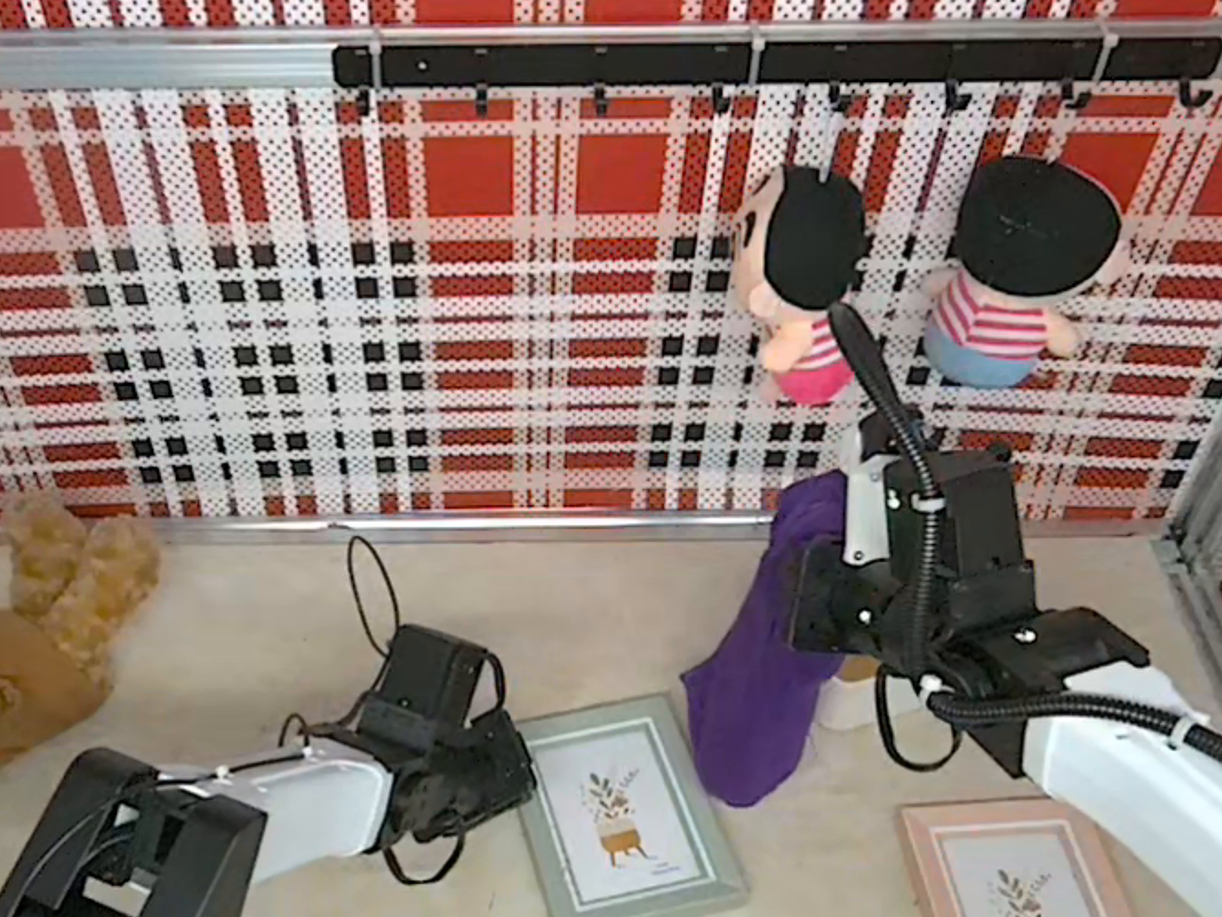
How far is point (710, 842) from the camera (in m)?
1.010
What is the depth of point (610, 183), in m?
1.018
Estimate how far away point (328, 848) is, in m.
0.730
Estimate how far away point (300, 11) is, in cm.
90.9
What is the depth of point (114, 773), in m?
0.602
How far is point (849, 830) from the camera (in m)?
1.022
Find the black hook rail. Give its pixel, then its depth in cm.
(1069, 63), 90.1 cm
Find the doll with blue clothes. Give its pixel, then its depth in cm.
(1027, 231), 93.9 cm
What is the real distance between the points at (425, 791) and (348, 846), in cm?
7.8
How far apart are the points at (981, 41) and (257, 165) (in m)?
0.522
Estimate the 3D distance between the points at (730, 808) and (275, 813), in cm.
47.2
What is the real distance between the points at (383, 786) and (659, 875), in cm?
30.9
